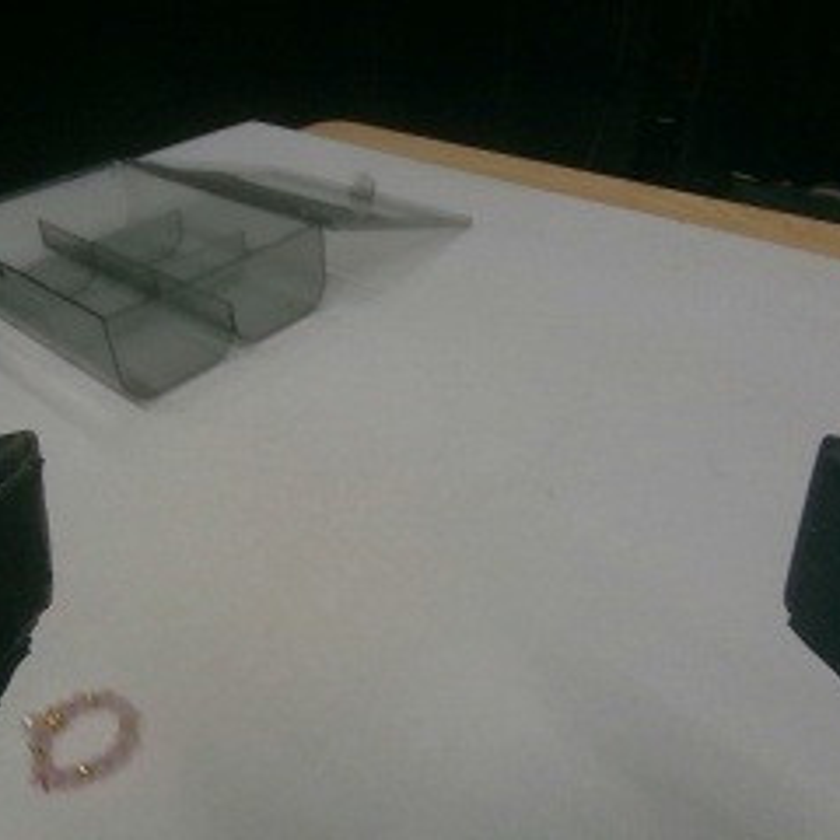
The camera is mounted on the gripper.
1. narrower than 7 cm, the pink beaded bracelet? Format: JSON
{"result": true}
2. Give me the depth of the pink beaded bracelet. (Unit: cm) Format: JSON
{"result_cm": 20.4}
